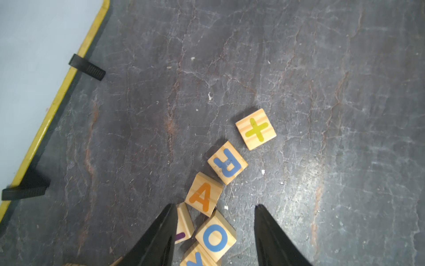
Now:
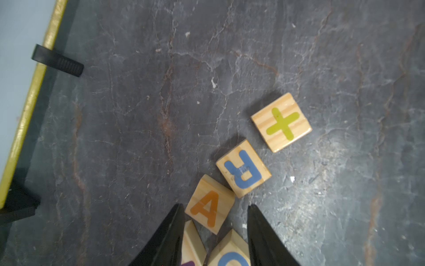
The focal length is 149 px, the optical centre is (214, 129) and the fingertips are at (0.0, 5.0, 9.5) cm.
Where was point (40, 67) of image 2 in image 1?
[71, 71]
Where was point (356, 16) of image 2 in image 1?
[309, 62]
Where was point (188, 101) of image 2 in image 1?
[189, 108]
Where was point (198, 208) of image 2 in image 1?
[195, 197]
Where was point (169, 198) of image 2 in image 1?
[167, 184]
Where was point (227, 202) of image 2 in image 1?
[217, 190]
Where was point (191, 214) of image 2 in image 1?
[189, 203]
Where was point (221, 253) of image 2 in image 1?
[207, 225]
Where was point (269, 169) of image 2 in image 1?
[246, 162]
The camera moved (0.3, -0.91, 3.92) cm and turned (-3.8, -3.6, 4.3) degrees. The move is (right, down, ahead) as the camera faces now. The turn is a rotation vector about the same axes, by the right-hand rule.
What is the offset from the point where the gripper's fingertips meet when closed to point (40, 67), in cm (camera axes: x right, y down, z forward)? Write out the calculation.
Match in image 1: (71, 71)
Lens distortion: small
With the camera's turn undone = (71, 71) rotated by (3.8, 3.6, -4.3) degrees = (81, 73)
Parallax in x = 81 - 40 = 41 px
Pixels from centre = 81 - 214 = -133 px
Depth = (focal length · move right - pixels from centre · move ahead) / parallax = (149 · 0.3 - (-133) · 3.92) / 41 = (44.7 - (-521.36)) / 41 = 566.06 / 41 = 13.8 cm
Right of the camera ≈ -16.2 cm
Down from the camera ≈ -5.4 cm
Offset = (right, down, depth) - fingertips = (-16.2, -5.4, 13.8) - (0.0, 5.0, 9.5) = (-16.2, -10.4, 4.3) cm
Between the fingers? no
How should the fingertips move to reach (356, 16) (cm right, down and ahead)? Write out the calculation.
Match in image 1: (309, 62)
Lens distortion: small
With the camera's turn undone = (309, 62) rotated by (3.8, 3.6, -4.3) degrees = (320, 38)
Parallax in x = 320 - 356 = -36 px
Pixels from centre = 320 - 214 = 106 px
Depth = (focal length · move right - pixels from centre · move ahead) / parallax = (149 · 0.3 - 106 · 3.92) / (-36) = (44.7 - 415.52) / (-36) = -370.82 / (-36) = 10.3 cm
Right of the camera ≈ 9.9 cm
Down from the camera ≈ -7.3 cm
Offset = (right, down, depth) - fingertips = (9.9, -7.3, 10.3) - (0.0, 5.0, 9.5) = (9.9, -12.3, 0.8) cm
Between the fingers? no
